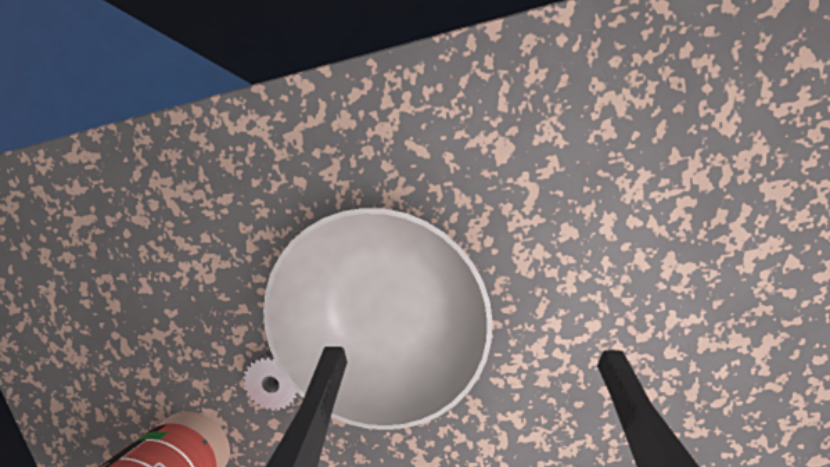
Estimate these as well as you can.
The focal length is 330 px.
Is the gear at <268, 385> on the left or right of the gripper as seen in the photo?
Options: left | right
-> left
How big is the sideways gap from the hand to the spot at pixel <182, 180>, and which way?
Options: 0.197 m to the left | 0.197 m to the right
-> 0.197 m to the left
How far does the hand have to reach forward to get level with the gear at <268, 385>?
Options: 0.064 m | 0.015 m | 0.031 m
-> 0.064 m
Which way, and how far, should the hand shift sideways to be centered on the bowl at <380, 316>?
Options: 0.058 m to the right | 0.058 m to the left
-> 0.058 m to the left
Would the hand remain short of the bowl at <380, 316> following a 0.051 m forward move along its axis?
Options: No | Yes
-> Yes
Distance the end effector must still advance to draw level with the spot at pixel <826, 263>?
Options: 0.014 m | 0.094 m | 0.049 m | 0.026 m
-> 0.094 m
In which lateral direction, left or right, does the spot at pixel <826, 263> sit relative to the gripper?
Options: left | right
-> right
